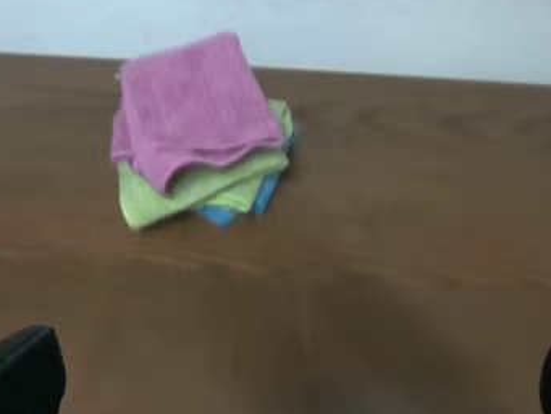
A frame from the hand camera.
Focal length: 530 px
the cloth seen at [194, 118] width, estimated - 148 millimetres
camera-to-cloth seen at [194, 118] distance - 502 millimetres
